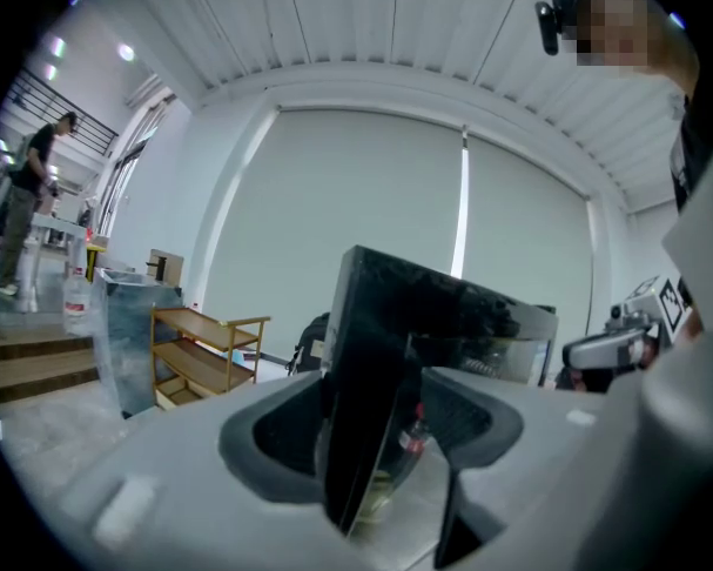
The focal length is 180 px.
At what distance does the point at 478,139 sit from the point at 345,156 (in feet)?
3.93

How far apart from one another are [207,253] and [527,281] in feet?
7.83

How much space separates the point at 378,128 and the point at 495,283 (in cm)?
148.9

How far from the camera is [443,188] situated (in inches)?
43.06

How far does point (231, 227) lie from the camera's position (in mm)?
1167

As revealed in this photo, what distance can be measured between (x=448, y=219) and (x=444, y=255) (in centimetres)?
26.3

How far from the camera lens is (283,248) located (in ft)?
3.73

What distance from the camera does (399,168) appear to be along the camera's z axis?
112.0 cm

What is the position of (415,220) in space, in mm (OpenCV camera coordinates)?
(386, -434, 1097)

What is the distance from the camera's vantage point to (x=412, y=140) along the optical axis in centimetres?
112.6

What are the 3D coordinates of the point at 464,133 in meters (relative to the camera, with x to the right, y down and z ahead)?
(0.920, -1.329, 1.094)

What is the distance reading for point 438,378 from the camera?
2.59 inches

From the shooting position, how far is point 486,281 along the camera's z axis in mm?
1032

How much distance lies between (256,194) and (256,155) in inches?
16.19

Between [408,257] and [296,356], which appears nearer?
[296,356]

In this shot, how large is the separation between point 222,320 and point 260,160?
1295 millimetres

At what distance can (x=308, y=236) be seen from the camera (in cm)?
113.2

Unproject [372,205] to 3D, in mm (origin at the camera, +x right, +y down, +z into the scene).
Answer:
(107, -538, 1118)

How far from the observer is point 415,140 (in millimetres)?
1125

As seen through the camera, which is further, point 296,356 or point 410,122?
point 410,122
